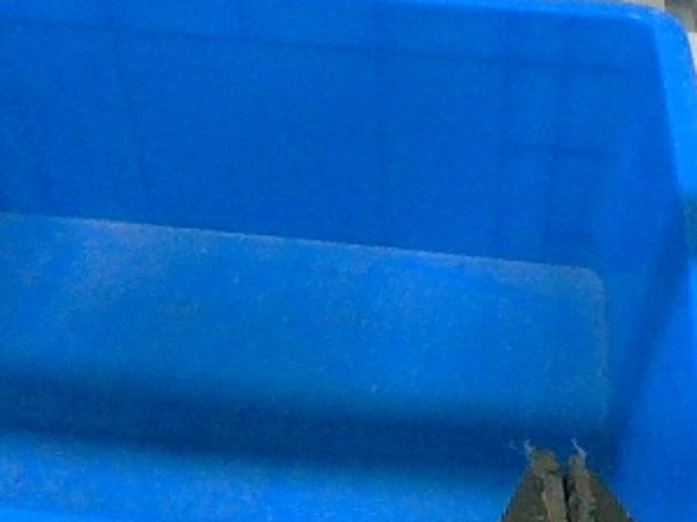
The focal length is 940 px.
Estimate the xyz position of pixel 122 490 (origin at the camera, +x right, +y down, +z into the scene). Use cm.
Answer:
(-10.2, 10.5, 43.8)

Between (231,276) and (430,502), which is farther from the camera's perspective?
(231,276)

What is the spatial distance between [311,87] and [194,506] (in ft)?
0.70

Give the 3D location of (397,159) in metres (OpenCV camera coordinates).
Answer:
(0.027, -0.054, 0.504)

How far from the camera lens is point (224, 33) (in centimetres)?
47.7

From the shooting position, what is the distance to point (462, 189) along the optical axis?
50.8cm

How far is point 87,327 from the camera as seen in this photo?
20.27 inches

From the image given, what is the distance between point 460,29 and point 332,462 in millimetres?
216

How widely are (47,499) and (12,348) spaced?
0.10m

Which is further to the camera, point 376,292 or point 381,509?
point 376,292

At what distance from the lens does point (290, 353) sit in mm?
494

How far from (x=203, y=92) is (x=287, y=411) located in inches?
6.77

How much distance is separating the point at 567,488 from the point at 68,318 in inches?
18.22

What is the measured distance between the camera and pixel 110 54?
19.64 inches

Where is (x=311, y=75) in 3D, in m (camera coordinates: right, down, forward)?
(-0.018, -0.094, 0.482)

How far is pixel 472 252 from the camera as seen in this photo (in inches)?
21.05

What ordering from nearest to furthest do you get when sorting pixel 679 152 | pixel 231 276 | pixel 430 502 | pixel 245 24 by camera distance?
pixel 679 152 < pixel 430 502 < pixel 245 24 < pixel 231 276

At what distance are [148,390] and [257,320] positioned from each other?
0.07 meters

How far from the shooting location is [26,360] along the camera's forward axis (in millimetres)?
500

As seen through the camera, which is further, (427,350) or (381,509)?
(427,350)

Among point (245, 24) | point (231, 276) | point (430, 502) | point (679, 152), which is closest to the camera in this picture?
point (679, 152)

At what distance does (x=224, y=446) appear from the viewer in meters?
0.45

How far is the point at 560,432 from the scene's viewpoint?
44.2cm
